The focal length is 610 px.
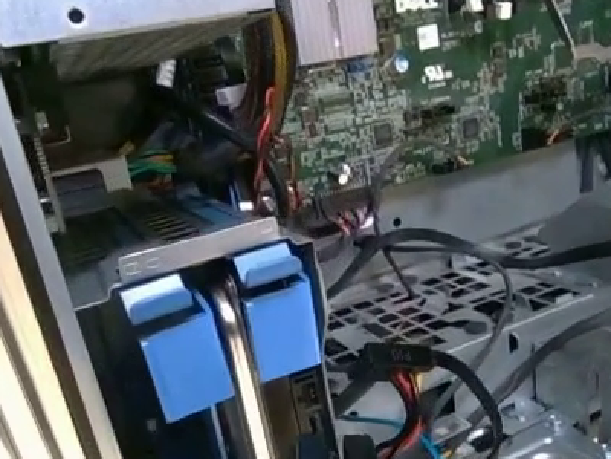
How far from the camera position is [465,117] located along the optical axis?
1.164 ft

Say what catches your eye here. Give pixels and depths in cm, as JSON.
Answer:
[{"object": "disk", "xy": [245, 369], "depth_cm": 17.4}]

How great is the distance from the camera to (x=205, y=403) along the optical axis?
0.545 feet

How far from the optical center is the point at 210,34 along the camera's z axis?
17.6cm

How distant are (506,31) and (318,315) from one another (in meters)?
0.251

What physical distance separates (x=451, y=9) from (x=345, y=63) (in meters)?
0.069

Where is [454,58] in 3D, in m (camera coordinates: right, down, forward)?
(0.082, -0.094, 0.345)

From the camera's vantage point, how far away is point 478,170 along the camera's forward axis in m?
0.381

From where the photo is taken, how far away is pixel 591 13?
1.245ft

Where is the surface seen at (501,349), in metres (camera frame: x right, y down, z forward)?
(0.094, 0.058, 0.287)

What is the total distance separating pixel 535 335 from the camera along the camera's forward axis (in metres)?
0.293

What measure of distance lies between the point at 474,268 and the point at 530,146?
0.265ft

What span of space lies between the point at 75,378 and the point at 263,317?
5.4 centimetres

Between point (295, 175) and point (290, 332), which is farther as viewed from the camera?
point (295, 175)

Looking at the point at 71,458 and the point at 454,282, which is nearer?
the point at 71,458

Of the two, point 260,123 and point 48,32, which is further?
point 260,123

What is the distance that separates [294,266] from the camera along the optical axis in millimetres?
165

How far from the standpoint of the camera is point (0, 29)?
125 millimetres
